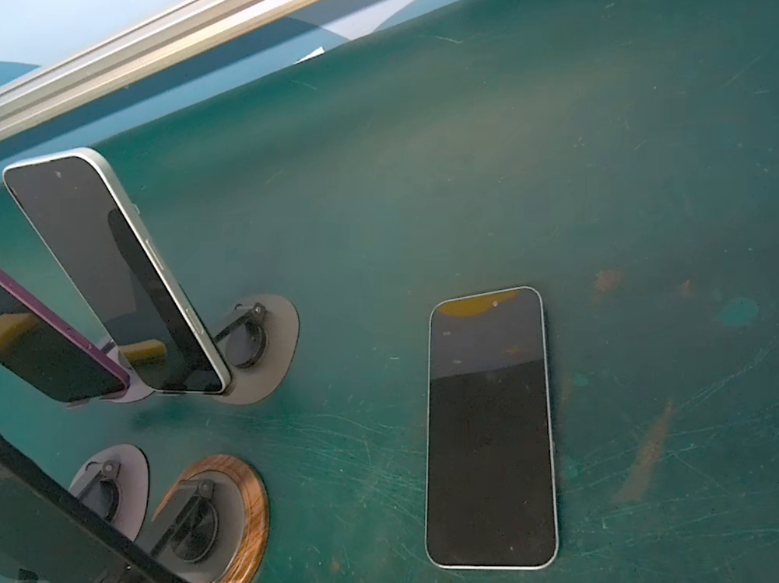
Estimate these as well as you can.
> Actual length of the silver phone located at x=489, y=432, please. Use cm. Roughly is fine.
Roughly 15 centimetres at its longest.
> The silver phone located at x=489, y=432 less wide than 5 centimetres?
nope
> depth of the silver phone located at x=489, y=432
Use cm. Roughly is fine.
It's roughly 29 centimetres from the lens.
